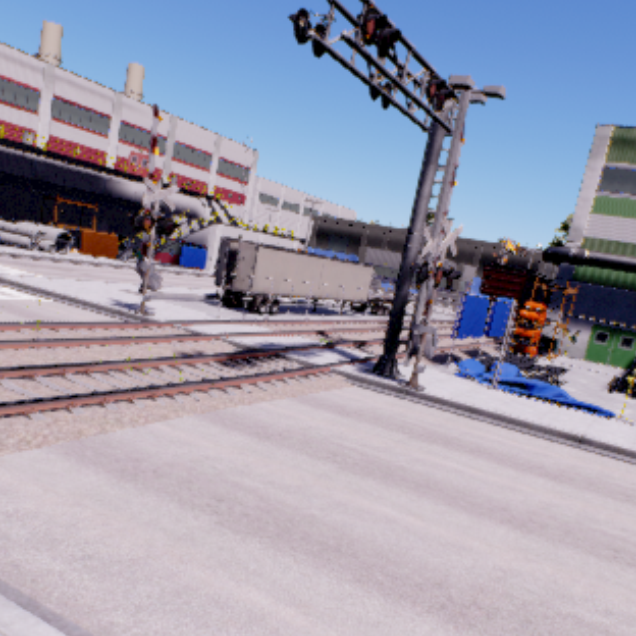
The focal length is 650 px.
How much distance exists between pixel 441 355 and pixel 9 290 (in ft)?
62.6

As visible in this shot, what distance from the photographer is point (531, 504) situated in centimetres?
1165

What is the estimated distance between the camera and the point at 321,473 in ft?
36.3

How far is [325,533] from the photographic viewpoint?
8.61m

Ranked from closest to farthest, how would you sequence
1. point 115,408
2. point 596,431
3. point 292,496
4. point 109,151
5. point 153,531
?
1. point 153,531
2. point 292,496
3. point 115,408
4. point 596,431
5. point 109,151

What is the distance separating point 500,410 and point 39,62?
51.9m

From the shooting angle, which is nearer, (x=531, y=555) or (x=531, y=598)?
(x=531, y=598)

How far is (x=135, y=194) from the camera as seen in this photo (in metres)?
67.8

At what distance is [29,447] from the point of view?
9594mm

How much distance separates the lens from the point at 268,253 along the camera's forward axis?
1476 inches

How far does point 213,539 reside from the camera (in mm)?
7755

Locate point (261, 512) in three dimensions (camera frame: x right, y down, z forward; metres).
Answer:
(-0.80, 2.77, 8.88)

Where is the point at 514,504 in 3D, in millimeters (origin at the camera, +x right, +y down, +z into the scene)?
(3480, 3370, 11462)

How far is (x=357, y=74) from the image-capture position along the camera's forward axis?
54.4 feet

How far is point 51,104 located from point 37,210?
8.99 m

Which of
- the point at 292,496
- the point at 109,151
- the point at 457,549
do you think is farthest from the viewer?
the point at 109,151

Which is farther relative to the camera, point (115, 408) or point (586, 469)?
point (586, 469)

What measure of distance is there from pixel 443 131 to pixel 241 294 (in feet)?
61.2

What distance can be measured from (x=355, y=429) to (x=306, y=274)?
27446 millimetres

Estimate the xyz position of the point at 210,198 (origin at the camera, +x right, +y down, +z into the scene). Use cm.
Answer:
(-1198, -1268, 7350)

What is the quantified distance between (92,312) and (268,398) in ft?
38.8

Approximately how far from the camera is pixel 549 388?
936 inches

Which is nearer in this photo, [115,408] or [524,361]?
[115,408]
